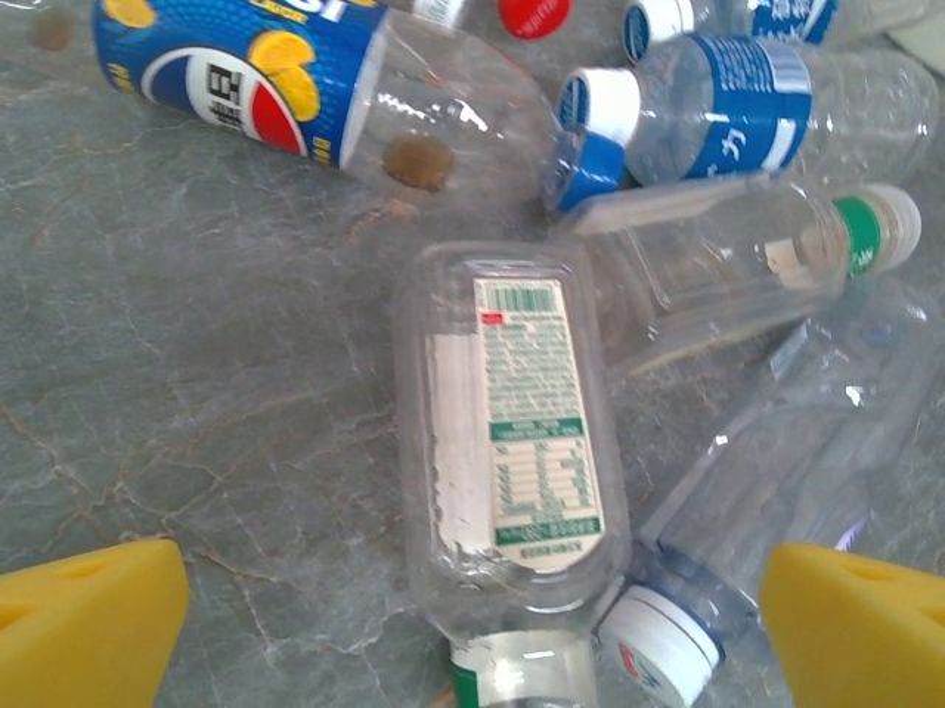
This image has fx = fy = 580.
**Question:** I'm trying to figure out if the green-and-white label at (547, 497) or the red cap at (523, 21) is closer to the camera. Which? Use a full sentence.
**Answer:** Of the green-and-white label at (547, 497) and the red cap at (523, 21), nearest the camera position is the green-and-white label.

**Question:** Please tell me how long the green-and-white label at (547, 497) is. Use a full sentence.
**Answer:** Judging from the image, the green-and-white label at (547, 497) is about 7.7 cm long.

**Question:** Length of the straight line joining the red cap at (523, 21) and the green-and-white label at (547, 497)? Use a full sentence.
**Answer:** The distance separating the red cap at (523, 21) and the green-and-white label at (547, 497) is roughly 19.6 cm.

